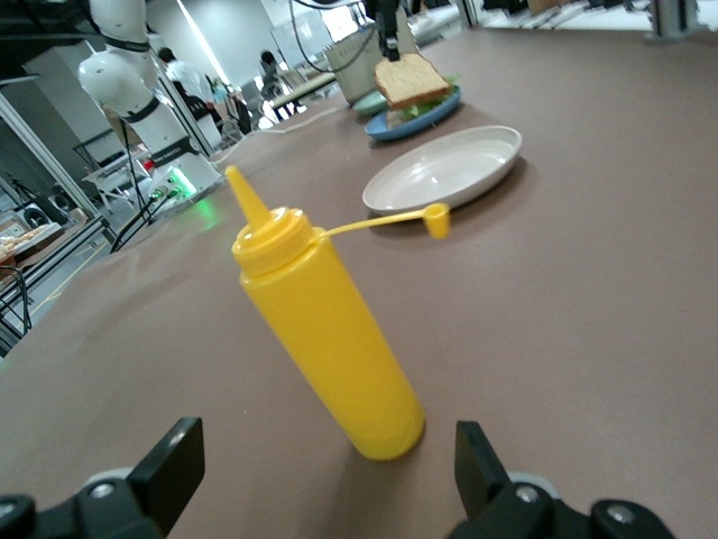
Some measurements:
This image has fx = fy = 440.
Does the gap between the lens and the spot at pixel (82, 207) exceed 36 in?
yes

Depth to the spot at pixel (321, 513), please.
24.2 cm

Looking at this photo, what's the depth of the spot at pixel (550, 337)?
27.2 cm

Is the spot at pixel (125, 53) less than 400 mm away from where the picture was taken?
no

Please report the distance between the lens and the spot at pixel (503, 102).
70.3 cm

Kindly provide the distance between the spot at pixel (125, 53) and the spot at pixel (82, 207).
117.5 cm

